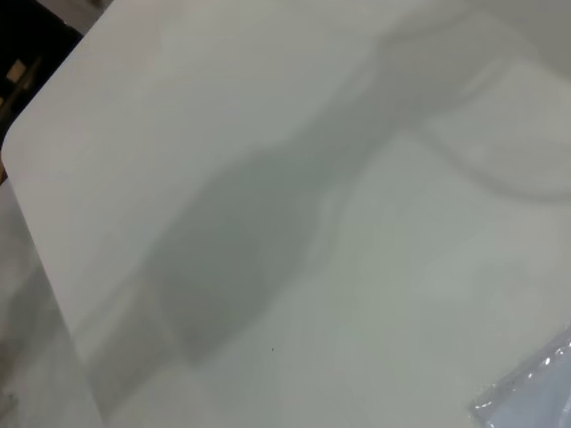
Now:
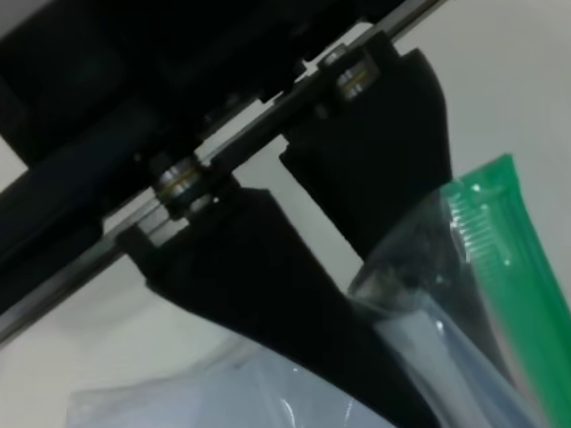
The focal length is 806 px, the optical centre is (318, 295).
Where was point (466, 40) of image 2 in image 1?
out of view
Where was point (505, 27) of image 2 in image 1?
out of view
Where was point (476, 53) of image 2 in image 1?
out of view
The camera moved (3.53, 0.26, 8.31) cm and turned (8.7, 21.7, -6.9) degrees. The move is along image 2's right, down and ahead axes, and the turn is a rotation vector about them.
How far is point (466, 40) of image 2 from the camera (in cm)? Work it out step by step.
Match in image 1: out of view, so can't triangulate
Estimated depth ~ 34.8 cm
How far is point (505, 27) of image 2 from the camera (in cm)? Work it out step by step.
Match in image 1: out of view, so can't triangulate
Estimated depth ~ 34.6 cm
